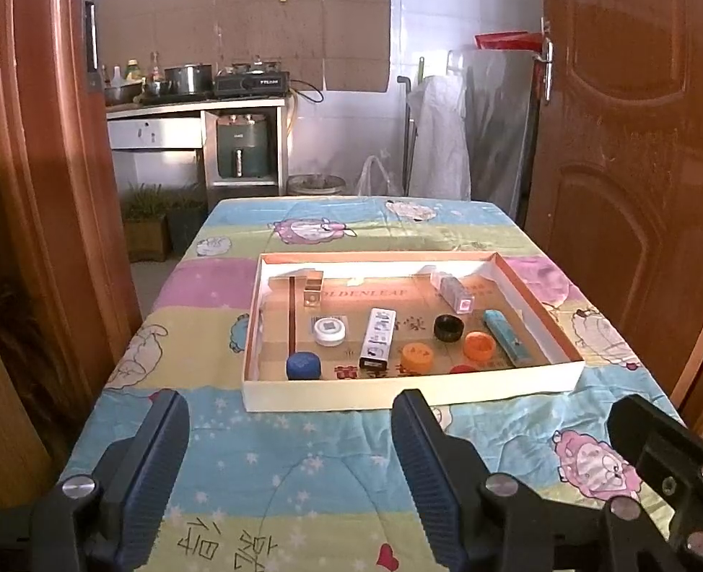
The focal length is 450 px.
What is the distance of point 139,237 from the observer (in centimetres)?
192.4

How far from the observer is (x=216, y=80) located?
161.4cm

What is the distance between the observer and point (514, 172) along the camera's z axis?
1.536 m

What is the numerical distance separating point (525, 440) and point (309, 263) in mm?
318

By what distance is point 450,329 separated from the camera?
42.7cm

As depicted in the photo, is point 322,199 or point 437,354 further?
point 322,199

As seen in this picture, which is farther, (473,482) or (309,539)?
(309,539)

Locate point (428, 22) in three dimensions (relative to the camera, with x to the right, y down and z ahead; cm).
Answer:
(44.1, -136.3, 199.6)

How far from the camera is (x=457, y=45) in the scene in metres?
2.065

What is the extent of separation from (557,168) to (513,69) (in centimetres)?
55.9

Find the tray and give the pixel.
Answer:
(359, 394)

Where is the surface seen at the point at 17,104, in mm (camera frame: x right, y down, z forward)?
(-223, -127, 220)

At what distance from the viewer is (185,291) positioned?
49.5 cm

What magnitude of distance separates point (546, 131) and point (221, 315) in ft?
3.664

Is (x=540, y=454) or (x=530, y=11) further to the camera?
(x=530, y=11)

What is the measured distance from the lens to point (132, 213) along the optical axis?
6.368ft

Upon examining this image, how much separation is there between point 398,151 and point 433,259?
1.871 m

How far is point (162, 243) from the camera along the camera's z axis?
76.64 inches
